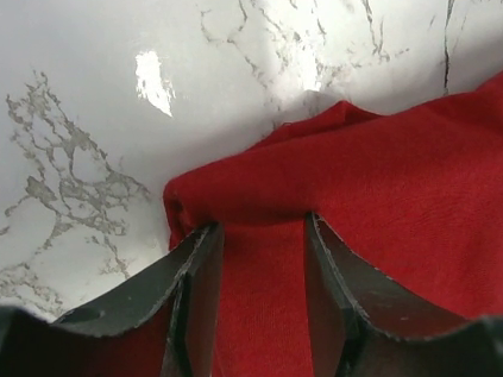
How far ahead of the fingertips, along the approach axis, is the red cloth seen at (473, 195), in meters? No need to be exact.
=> Something like 0.02 m.
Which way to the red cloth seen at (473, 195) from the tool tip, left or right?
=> Right, no doubt.
